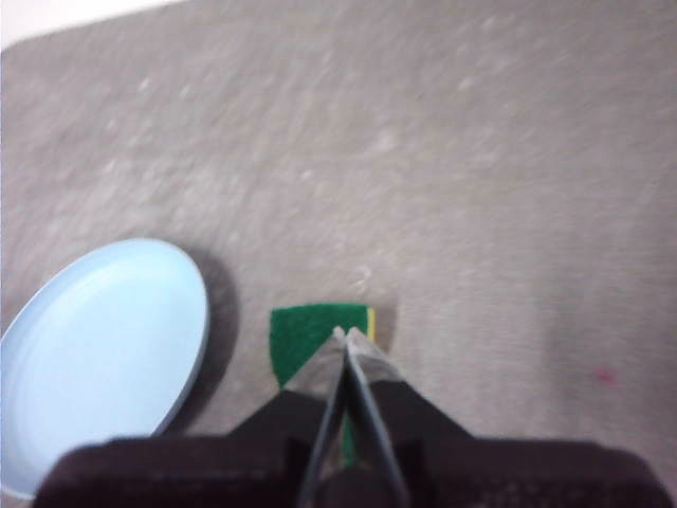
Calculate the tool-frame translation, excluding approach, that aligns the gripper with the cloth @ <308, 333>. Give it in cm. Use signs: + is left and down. (2.4, 8.3)
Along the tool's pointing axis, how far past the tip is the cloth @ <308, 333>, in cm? 14.5
